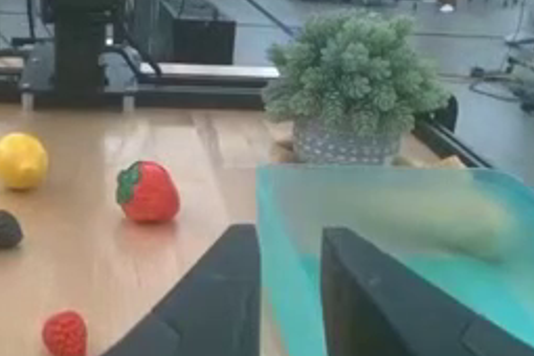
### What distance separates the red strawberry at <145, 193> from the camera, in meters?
approx. 0.494 meters

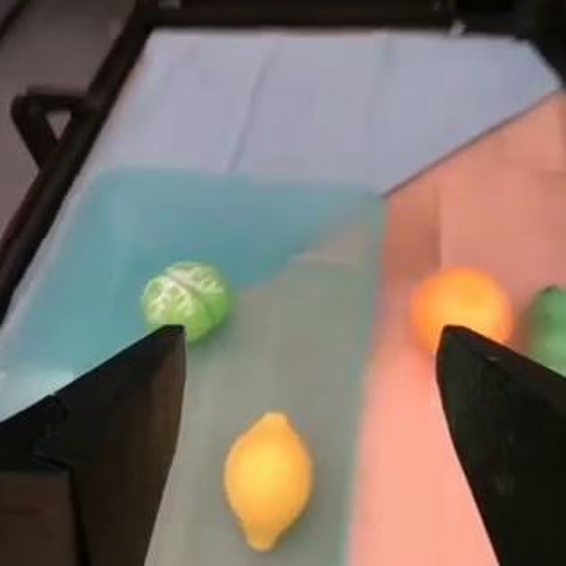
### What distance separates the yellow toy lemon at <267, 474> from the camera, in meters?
approx. 0.268 meters

